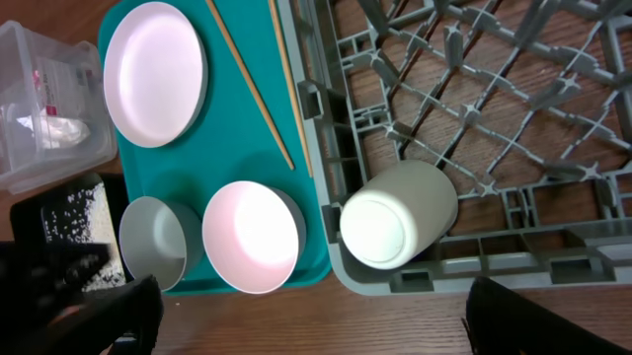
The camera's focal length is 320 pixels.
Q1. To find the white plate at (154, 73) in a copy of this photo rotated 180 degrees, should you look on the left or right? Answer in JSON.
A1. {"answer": "right"}

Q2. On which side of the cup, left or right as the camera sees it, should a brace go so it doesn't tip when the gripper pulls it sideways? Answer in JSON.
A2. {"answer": "left"}

